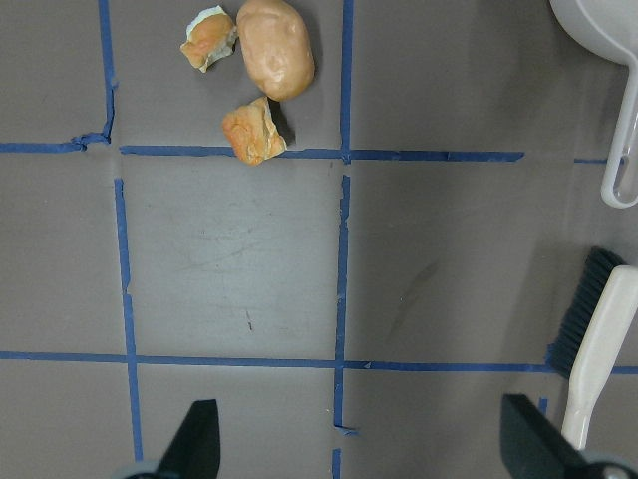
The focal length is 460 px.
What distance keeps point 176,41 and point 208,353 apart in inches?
13.20

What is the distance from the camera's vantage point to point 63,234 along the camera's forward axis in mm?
502

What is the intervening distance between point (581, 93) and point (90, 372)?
0.615 metres

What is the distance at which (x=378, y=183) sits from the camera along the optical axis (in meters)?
0.484

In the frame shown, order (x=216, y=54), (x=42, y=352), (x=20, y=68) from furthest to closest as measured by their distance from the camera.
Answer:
(x=42, y=352) → (x=20, y=68) → (x=216, y=54)

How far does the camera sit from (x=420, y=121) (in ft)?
1.541

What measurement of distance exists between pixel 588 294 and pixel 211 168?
16.88 inches

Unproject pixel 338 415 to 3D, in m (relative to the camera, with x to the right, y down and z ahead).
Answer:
(0.020, 0.206, 0.547)

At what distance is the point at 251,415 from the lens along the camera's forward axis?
0.549 meters

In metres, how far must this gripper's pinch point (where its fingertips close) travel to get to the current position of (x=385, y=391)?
0.401

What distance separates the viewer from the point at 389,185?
0.485m

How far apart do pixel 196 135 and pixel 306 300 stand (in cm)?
21.2

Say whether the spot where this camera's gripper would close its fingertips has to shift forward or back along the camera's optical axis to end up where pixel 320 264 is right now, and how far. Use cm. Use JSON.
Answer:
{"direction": "forward", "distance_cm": 34.5}

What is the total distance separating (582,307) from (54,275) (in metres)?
0.585

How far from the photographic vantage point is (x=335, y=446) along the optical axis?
0.557 m

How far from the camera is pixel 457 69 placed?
45.8cm

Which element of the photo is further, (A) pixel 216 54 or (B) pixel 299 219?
(B) pixel 299 219

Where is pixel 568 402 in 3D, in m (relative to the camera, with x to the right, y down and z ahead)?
(0.264, 0.173, 0.494)

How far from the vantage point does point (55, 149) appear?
0.481 meters

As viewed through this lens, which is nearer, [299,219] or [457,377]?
[299,219]

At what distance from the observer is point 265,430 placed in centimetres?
55.3

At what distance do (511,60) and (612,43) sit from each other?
86 millimetres

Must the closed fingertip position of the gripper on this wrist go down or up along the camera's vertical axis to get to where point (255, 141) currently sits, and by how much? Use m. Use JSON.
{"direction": "up", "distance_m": 0.151}

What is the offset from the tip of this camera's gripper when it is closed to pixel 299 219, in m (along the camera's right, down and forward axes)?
(-0.036, -0.081, 0.334)

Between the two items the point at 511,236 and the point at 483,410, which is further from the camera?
the point at 483,410

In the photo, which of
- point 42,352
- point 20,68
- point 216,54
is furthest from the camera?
point 42,352

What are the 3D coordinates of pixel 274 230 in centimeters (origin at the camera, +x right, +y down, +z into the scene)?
(-5.1, -1.2, 49.8)
